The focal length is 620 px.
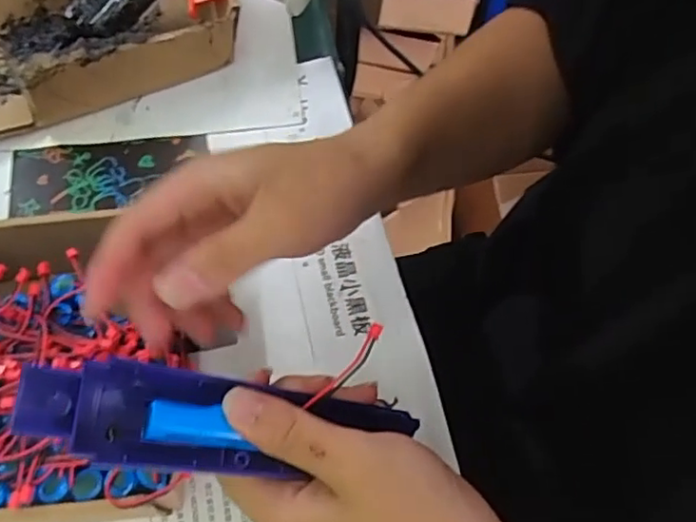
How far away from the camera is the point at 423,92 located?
0.330m

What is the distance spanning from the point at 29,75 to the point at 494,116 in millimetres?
303

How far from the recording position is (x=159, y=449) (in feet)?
0.758

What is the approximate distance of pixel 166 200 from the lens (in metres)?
0.255

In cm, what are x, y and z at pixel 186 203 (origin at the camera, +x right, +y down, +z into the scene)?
(-6.9, -2.5, 25.8)

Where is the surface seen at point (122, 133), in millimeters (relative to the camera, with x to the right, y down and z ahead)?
(-169, -95, 448)

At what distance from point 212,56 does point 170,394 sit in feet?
1.007

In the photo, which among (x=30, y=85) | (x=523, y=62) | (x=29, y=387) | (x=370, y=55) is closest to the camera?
(x=29, y=387)

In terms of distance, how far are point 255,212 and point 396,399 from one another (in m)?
0.164

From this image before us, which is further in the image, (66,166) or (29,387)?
(66,166)

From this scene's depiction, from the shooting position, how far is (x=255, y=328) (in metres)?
0.373

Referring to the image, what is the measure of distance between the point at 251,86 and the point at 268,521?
0.345m

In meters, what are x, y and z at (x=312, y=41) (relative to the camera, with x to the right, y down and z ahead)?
(-0.031, -0.187, 0.526)

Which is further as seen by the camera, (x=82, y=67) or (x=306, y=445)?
(x=82, y=67)

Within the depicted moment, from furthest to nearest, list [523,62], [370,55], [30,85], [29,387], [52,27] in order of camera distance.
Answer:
1. [370,55]
2. [52,27]
3. [30,85]
4. [523,62]
5. [29,387]

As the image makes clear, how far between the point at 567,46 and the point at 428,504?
242 mm

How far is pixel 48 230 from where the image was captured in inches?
13.77

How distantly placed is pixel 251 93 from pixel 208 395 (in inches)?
11.73

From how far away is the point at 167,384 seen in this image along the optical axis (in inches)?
9.55

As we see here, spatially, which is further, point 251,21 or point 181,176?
point 251,21

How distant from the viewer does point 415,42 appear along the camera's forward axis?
885mm

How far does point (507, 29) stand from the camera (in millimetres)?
365

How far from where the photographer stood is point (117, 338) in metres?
0.300
